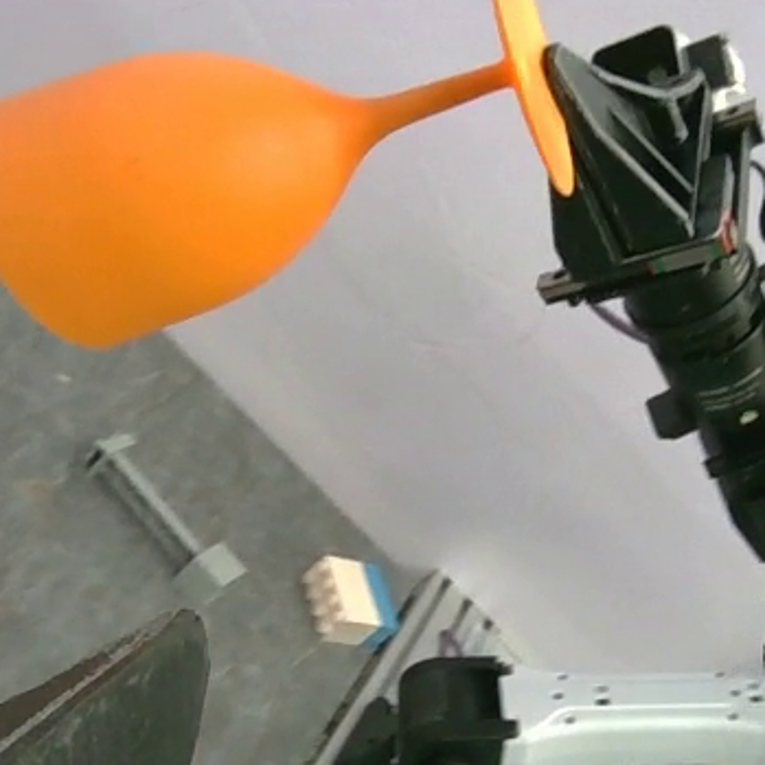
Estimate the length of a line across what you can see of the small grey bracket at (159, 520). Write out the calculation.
Physical size ≈ 13.8 cm
Opposite edges: (94, 444), (220, 590)
Size in the image = √((220 − 94)² + (590 − 444)²) = 193 px
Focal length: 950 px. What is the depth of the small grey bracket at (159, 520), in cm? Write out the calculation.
Distance = focal length × physical size ÷ size in the image = 950 × 13.8 ÷ 193 = 67.9 cm
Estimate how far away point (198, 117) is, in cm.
27.3
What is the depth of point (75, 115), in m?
0.27
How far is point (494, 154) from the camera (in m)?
0.78
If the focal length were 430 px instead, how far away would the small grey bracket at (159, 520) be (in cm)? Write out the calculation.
Distance = focal length × physical size ÷ size in the image = 430 × 13.8 ÷ 193 = 30.7 cm
